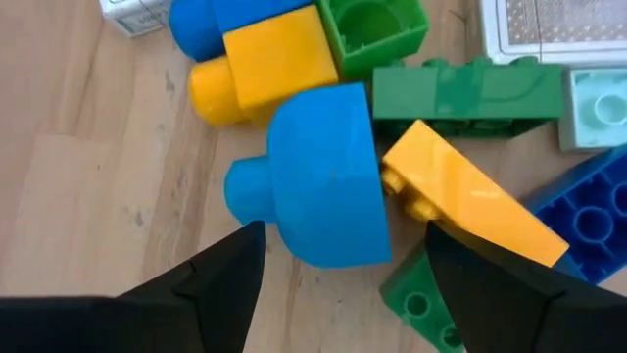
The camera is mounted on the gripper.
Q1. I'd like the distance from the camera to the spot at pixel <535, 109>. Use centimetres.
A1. ~10.8 centimetres.

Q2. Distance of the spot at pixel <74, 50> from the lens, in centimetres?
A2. ~16.0 centimetres.

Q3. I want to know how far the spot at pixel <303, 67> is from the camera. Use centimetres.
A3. ~11.5 centimetres.

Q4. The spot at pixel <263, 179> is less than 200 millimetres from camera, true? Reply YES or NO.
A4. YES.

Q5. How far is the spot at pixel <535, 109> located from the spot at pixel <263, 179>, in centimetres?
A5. ~9.8 centimetres.

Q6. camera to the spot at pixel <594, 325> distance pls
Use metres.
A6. ~0.049 metres.

